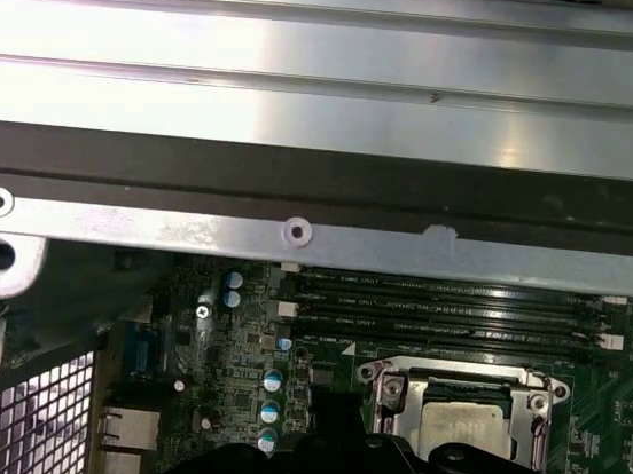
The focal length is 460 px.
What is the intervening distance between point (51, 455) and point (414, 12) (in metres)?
0.267

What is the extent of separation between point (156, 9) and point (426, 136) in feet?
0.539

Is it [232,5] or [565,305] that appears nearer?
[565,305]

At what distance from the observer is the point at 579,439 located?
0.724 feet

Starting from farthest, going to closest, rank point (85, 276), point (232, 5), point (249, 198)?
point (232, 5), point (85, 276), point (249, 198)

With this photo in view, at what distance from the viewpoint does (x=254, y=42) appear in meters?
0.249

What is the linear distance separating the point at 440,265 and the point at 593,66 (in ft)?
0.800

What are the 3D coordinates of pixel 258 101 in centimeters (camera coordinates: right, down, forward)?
(-3.2, -7.5, 25.0)

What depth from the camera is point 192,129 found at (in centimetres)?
24.7

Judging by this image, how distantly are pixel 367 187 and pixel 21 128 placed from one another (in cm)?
5.7

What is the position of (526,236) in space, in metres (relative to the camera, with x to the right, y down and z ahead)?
(0.034, 0.000, 0.074)

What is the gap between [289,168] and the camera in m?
0.073

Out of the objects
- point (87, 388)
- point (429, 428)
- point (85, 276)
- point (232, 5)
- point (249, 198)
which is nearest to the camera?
point (249, 198)

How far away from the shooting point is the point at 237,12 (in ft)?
0.815

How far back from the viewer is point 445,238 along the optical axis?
2.90 inches

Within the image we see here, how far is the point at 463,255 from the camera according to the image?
2.90 inches

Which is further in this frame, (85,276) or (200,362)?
(200,362)

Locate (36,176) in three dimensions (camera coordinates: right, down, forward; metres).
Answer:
(-0.046, -0.010, 0.073)

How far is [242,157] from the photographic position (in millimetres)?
72

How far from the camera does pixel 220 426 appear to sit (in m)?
0.219

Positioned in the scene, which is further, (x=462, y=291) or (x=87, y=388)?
(x=462, y=291)

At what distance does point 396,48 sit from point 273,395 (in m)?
0.195

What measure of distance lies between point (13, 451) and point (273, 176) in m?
0.132
